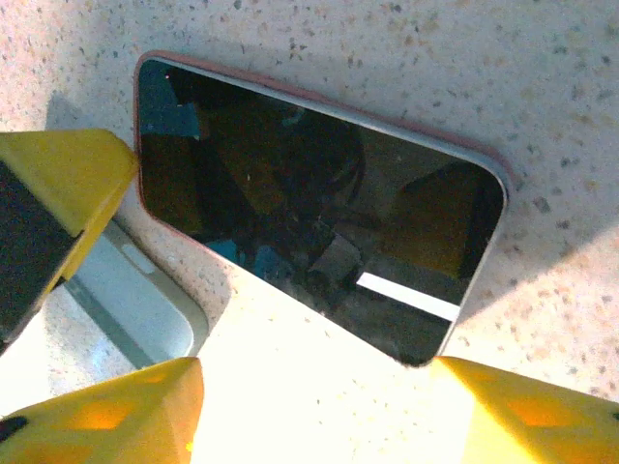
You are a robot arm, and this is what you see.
Camera distance of pixel [43, 316]?
Options: 11 centimeters | 49 centimeters | 19 centimeters | 30 centimeters
Answer:
30 centimeters
How much farther than the pink-rimmed phone at pixel [319, 213] is the whitish case at pixel [134, 309] from the camera?
Options: 9 centimeters | 14 centimeters
Answer:
9 centimeters
Distance from pixel [206, 372] to the pink-rimmed phone at pixel [319, 213]?
Options: 13 centimeters | 7 centimeters
Answer:
13 centimeters
Report the depth value at pixel [206, 372].
Options: 13 centimeters | 35 centimeters | 21 centimeters
Answer:
21 centimeters
